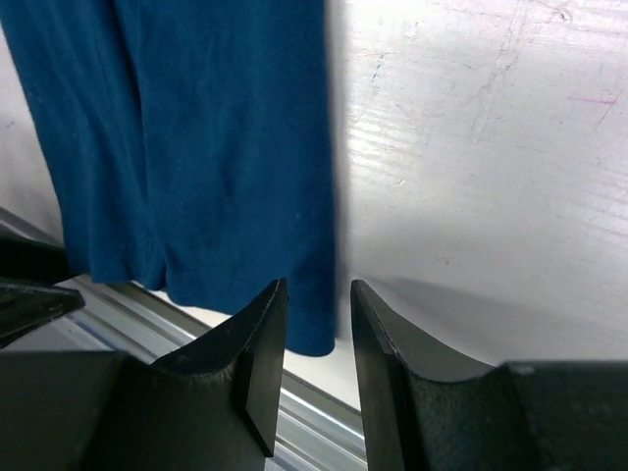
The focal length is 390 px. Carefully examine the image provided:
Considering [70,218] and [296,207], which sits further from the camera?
[70,218]

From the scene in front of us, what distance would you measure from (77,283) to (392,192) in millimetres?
277

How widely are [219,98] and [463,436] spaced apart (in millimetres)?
155

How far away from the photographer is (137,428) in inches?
1.50

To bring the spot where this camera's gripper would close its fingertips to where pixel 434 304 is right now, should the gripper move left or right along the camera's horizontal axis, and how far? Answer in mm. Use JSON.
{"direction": "right", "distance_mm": 45}

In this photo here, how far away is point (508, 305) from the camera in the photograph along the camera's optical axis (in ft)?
0.44

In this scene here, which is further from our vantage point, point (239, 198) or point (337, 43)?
point (239, 198)

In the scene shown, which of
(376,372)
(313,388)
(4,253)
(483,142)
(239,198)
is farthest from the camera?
(4,253)

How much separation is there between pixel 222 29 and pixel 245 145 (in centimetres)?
4.5

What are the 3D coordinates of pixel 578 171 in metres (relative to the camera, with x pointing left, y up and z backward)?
(-0.073, 0.020, -0.109)

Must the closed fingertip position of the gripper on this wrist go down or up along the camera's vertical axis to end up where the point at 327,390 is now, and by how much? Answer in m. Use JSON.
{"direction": "down", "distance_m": 0.059}

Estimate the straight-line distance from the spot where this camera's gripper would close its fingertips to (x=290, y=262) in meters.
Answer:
0.02

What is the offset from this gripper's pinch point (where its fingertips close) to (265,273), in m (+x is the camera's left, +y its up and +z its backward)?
(0.025, 0.003, -0.030)

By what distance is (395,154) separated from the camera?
13.5 centimetres

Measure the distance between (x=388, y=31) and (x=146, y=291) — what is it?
8.60 inches

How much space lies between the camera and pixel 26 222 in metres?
0.32

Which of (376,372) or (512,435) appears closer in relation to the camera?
(512,435)

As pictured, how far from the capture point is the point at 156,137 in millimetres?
182

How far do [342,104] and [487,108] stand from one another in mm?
49

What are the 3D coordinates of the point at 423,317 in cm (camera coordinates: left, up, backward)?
(-4.0, -3.0, -15.4)

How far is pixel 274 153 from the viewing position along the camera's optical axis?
15.4cm

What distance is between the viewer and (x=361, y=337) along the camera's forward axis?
0.369 feet

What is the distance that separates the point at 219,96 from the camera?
160 mm

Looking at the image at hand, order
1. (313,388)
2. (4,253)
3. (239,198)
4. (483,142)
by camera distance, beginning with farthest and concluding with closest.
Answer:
1. (4,253)
2. (313,388)
3. (239,198)
4. (483,142)

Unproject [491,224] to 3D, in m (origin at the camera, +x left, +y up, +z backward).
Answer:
(-0.056, 0.006, -0.127)

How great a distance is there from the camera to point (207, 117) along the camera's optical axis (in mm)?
167

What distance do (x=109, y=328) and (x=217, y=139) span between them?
21.4 cm
